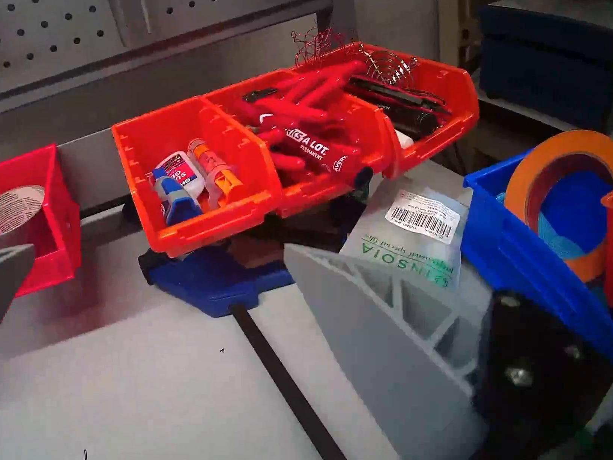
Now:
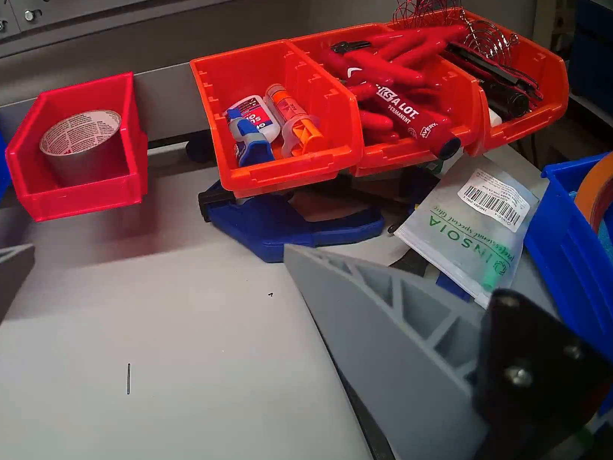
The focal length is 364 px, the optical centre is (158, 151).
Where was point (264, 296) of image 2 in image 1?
[216, 353]
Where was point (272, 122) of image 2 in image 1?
[197, 176]
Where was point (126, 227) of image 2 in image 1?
[67, 304]
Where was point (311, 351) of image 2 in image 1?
[269, 402]
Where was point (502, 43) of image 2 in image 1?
[403, 68]
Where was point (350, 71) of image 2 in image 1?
[262, 118]
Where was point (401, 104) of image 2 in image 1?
[312, 143]
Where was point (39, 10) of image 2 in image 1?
out of view
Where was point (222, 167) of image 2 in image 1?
[148, 230]
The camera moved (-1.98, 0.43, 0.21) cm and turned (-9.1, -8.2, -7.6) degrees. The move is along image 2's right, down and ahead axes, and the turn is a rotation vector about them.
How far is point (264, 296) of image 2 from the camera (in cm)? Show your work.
Same point in image 1: (216, 353)
Lens distortion: too large to triangulate
Estimated depth ~ 30.6 cm
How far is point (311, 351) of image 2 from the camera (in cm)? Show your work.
Same point in image 1: (269, 402)
Lens distortion: too large to triangulate
Estimated depth ~ 25.7 cm
